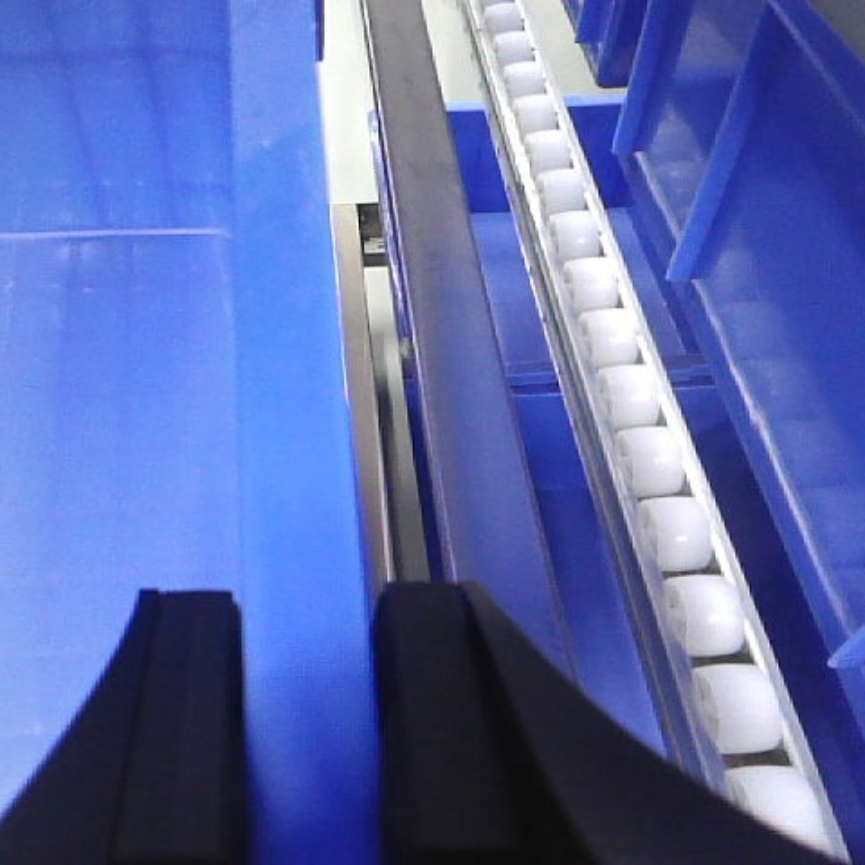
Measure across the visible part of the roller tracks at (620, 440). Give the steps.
True size ≈ 4.6 cm
Opposite edges: (583, 454), (681, 418)
Size in pixels = √((681 - 583)² + (454 - 418)²) = 104 px
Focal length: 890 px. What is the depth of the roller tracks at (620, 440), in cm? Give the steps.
Distance from the camera = focal length × true size / size in pixels = 890 × 4.6 / 104 = 39.4 cm
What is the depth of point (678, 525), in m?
0.376
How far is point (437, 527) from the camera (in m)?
0.324
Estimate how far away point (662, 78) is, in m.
0.514
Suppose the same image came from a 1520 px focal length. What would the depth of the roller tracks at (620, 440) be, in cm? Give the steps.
Distance from the camera = focal length × true size / size in pixels = 1520 × 4.6 / 104 = 67.2 cm
